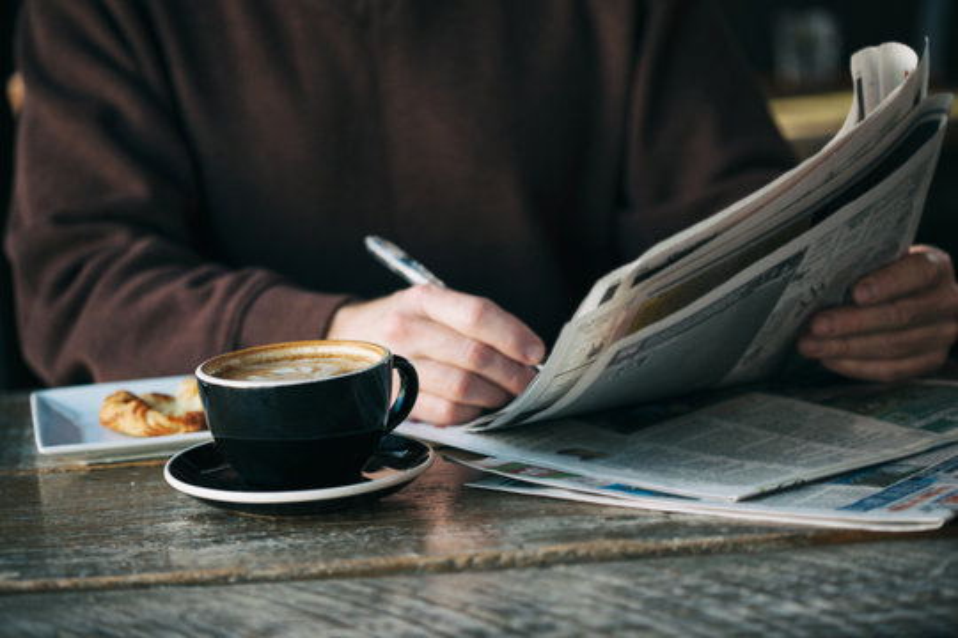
How long is the white saucer at (249, 498)? Use cm. Leave out the unit. 14.2
How long is the newspaper at (753, 259) please? Use cm. Leave out the unit. 34.6
Next, the distance between the pen at (405, 264) and the newspaper at (753, 259). Use cm. Leave out the unit. 25.5
What's your best estimate of how long the black coffee cup at (304, 410) is? Use cm. Leave out the unit. 10.9
